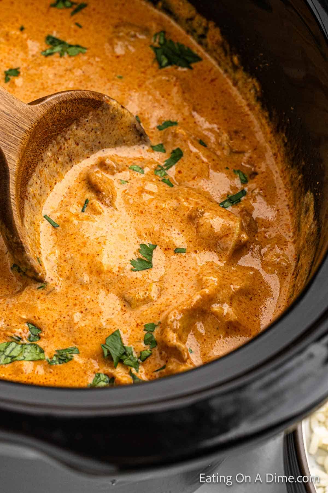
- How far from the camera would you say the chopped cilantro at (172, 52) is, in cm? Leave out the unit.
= 46.7
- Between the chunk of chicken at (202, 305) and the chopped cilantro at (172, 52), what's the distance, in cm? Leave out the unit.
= 16.6
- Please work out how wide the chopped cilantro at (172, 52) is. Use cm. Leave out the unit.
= 1.6
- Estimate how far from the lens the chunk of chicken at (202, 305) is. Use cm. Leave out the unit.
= 36.6
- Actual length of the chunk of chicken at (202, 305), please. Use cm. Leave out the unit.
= 5.4
